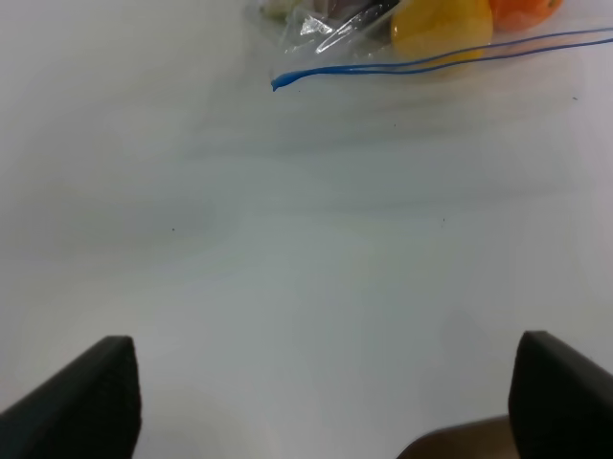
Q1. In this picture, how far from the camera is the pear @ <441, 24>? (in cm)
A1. roughly 45.7 centimetres

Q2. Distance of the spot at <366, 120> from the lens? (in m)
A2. roughly 0.470 metres

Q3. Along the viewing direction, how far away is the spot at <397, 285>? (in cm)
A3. roughly 39.8 centimetres

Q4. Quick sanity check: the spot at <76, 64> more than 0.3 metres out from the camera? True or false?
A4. true

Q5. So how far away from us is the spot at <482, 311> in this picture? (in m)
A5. roughly 0.389 metres

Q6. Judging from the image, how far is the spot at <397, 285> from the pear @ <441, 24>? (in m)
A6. roughly 0.212 metres

